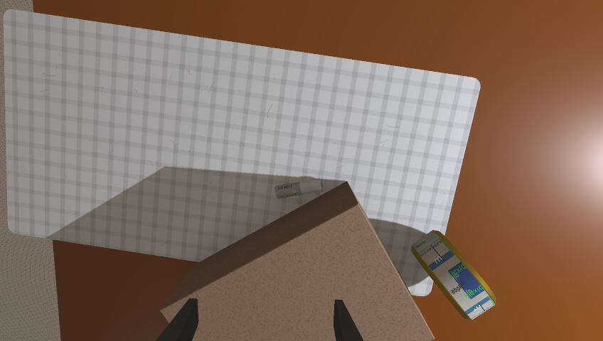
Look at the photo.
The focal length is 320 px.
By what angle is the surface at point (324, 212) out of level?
90 deg.

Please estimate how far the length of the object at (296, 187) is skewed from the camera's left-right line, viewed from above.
10 deg.

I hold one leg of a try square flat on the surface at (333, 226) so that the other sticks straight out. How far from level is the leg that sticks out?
90 deg.

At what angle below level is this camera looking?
80 deg.

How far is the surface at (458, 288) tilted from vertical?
73 deg.

